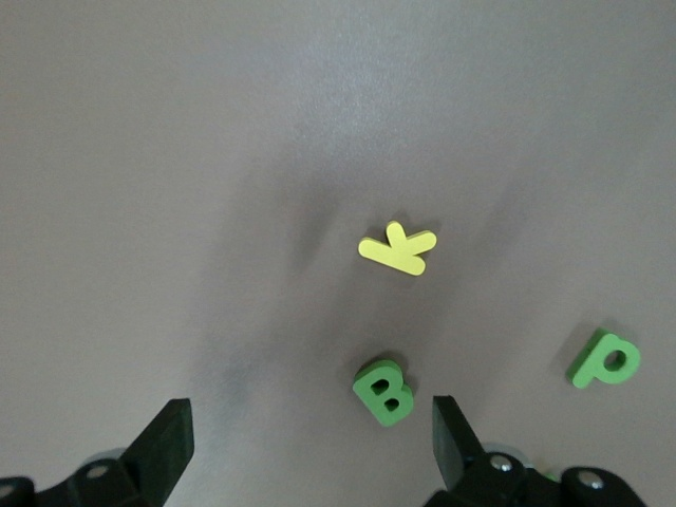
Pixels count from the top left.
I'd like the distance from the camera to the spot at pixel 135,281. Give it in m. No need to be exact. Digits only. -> 0.21
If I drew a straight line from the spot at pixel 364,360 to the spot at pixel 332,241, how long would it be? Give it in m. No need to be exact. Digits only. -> 0.07
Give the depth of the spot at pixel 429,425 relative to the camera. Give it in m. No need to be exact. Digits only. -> 0.22
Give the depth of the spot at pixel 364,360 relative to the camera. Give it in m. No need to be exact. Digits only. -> 0.21
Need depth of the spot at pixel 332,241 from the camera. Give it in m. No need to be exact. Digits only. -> 0.20
